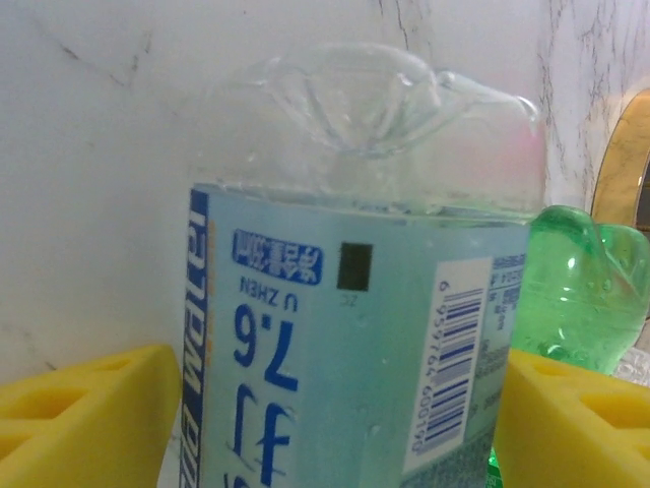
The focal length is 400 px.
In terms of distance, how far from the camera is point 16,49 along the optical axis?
6.7 centimetres

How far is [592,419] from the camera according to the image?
6.3 centimetres

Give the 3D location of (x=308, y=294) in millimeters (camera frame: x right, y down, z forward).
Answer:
(-2, 7, 54)

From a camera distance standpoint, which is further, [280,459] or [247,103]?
[247,103]

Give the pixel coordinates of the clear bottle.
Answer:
(355, 305)

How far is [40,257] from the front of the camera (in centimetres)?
7.4

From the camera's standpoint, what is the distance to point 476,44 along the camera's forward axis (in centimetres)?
14.0

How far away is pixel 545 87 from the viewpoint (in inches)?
6.85

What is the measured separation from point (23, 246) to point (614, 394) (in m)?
0.111

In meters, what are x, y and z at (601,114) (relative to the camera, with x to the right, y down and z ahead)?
(0.152, -0.070, 0.215)

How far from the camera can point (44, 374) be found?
0.076m

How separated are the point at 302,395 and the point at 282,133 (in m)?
0.065

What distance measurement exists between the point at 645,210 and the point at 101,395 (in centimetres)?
27.6

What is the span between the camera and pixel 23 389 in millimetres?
70

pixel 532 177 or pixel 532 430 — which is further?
pixel 532 177

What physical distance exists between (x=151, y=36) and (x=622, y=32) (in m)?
0.247

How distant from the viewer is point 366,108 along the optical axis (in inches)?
4.41

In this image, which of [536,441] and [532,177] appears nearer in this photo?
[536,441]
